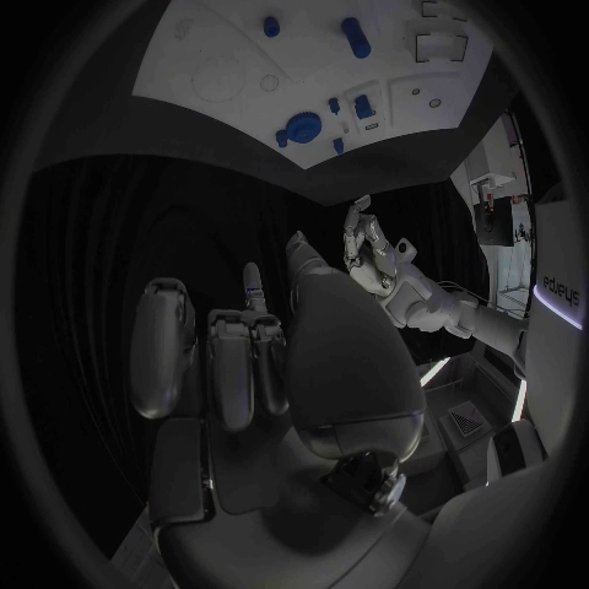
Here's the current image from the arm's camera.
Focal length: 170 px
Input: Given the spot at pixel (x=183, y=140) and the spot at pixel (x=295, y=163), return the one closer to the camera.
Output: Between the spot at pixel (x=183, y=140) and the spot at pixel (x=295, y=163), the one more in the foreground is the spot at pixel (x=183, y=140).
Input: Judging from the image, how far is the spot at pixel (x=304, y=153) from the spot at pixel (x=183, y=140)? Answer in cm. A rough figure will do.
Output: A string stretched from the spot at pixel (x=304, y=153) to the spot at pixel (x=183, y=140) would measure 25 centimeters.
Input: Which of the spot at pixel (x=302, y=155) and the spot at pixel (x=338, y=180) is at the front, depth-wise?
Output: Comparing how far the spot at pixel (x=302, y=155) and the spot at pixel (x=338, y=180) are from the camera, the nearer is the spot at pixel (x=302, y=155).
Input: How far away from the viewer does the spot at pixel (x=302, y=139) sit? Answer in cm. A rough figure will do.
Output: Measured from the camera, the spot at pixel (x=302, y=139) is 24 centimeters away.
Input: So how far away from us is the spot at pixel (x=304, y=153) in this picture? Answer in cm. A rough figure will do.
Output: The range from the camera to the spot at pixel (x=304, y=153) is 32 centimeters.
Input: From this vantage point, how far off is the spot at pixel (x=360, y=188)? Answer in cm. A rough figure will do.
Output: The distance from the camera to the spot at pixel (x=360, y=188) comes out to 60 centimeters.
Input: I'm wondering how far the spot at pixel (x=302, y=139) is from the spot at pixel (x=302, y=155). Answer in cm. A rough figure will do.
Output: The straight-line distance between the spot at pixel (x=302, y=155) and the spot at pixel (x=302, y=139) is 10 centimeters.
